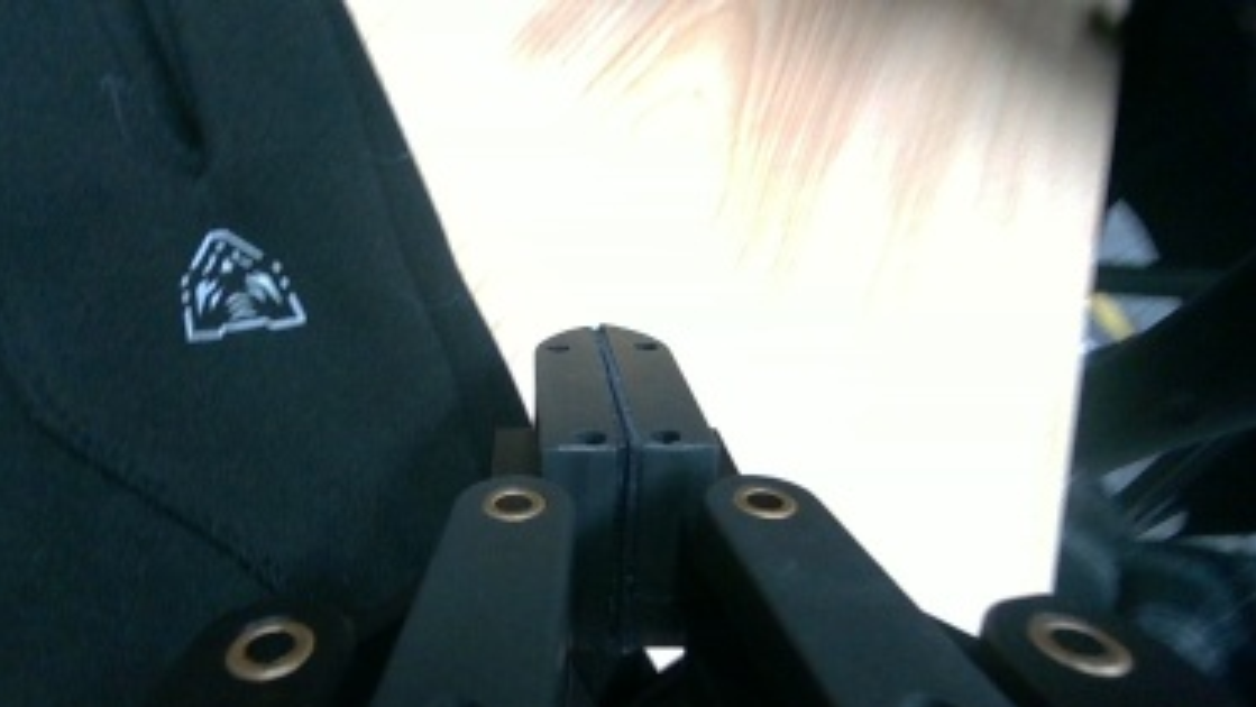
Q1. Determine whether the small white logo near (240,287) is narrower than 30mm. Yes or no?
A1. Yes.

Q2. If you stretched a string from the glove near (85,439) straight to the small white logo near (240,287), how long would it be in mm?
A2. 28

